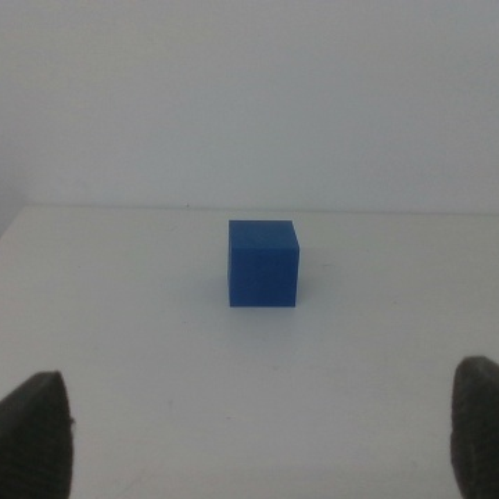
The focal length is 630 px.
**What's the grasp width for the blue cube?**
approx. 2.1 inches

**camera to the blue cube distance pls**
approx. 18.5 inches

